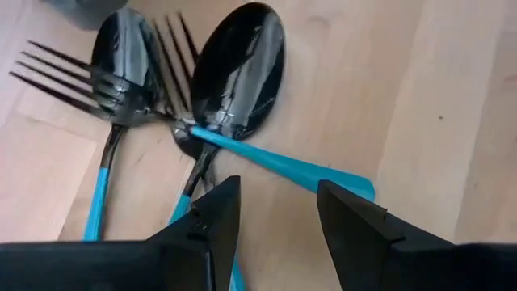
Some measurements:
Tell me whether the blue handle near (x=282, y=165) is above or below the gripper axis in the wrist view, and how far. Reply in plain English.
The blue handle near (x=282, y=165) is 4mm up.
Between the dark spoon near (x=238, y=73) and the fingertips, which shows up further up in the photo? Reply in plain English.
The dark spoon near (x=238, y=73) is further up in the photo.
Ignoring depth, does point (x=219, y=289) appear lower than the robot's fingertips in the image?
Yes.
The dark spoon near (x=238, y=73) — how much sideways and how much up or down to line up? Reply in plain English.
Move 20mm to the left and 47mm up.
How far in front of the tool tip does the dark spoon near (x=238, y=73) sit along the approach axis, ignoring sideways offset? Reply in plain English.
20mm from the fingertips.
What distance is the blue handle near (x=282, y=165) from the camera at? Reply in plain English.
That's 127mm.
